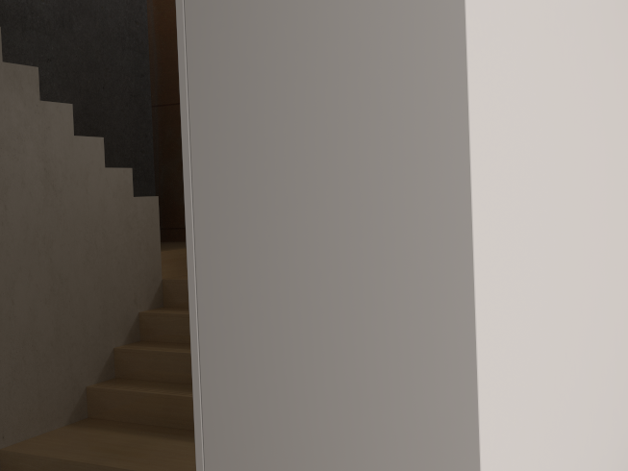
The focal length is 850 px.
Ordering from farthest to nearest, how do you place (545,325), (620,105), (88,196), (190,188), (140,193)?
(140,193), (88,196), (620,105), (545,325), (190,188)

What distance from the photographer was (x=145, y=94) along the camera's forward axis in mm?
6643

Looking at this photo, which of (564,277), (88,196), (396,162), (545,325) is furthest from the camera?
(88,196)

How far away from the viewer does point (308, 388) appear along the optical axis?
1628 mm

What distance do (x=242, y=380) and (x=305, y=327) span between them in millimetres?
184

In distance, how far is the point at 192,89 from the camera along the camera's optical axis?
1708 mm

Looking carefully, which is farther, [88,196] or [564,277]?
[88,196]

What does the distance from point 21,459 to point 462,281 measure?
3415 millimetres

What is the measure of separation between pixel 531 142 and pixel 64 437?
3428 millimetres

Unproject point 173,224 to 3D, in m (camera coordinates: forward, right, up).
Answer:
(6.68, -1.11, 0.09)

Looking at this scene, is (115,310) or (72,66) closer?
(115,310)

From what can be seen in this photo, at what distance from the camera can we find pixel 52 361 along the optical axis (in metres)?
4.64

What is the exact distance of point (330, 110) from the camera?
157cm

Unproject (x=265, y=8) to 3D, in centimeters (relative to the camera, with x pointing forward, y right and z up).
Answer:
(162, -9, 43)

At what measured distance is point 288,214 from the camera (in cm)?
162

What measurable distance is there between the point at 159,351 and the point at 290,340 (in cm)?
344

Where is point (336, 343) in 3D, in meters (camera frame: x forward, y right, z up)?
(1.59, 0.04, -0.20)

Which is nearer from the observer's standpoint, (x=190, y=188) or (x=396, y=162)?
(x=396, y=162)

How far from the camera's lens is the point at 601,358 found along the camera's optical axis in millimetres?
2599

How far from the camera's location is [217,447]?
173 cm

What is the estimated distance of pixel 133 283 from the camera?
5257 millimetres

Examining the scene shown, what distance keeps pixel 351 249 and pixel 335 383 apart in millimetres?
254

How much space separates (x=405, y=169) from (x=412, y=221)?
0.30ft
